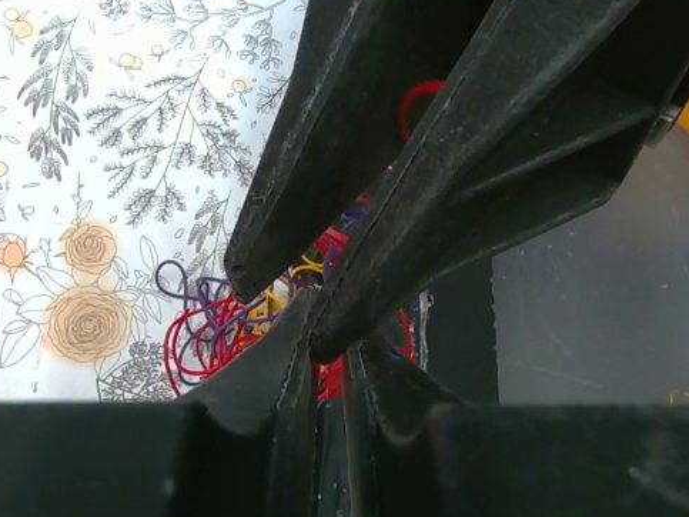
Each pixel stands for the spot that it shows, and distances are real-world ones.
Euclidean distance the spot at (638, 122) to the spot at (431, 140): 4.9 centimeters.
Euclidean distance the spot at (89, 237) to the spot at (301, 273): 11.9 centimeters.
Euclidean distance the spot at (317, 97) to the spot at (488, 219): 4.4 centimeters.
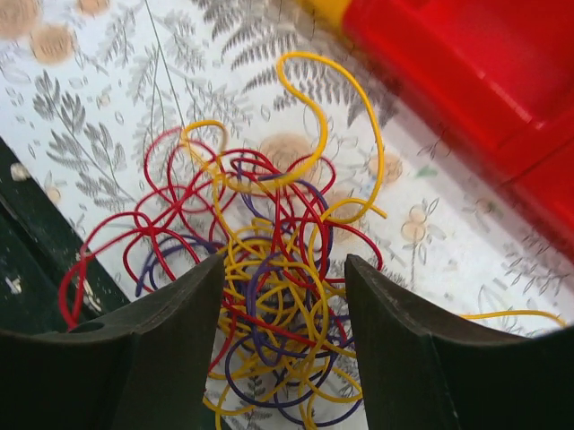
Euclidean distance the spot at (155, 389) to the spot at (67, 156): 18.8 centimeters.
Euclidean distance the spot at (3, 154) to the spot at (250, 412): 21.7 centimeters.
Euclidean distance the spot at (455, 284) to the spot at (152, 378): 16.3 centimeters.
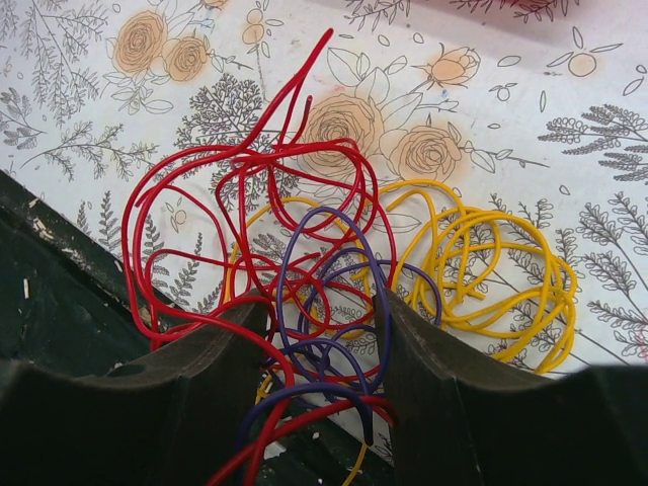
Euclidean distance the spot at (45, 129) to the spot at (430, 183): 24.8 centimeters.
Euclidean distance the spot at (172, 158) to the spot at (560, 328): 17.6 centimeters.
Euclidean distance the spot at (108, 286) to the spot at (348, 229): 15.0 centimeters.
